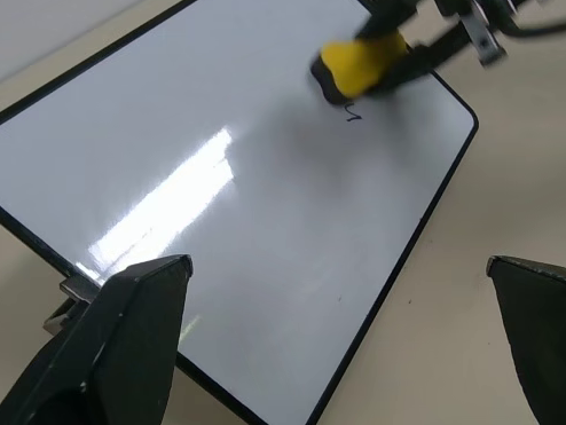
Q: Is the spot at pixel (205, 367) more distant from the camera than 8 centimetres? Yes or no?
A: yes
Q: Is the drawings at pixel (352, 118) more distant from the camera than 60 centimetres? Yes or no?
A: no
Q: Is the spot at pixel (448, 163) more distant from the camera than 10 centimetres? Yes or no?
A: yes
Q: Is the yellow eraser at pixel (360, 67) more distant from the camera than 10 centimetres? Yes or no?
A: yes
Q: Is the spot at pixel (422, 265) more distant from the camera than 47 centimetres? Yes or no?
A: no
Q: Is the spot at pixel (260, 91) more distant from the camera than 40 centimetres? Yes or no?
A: no
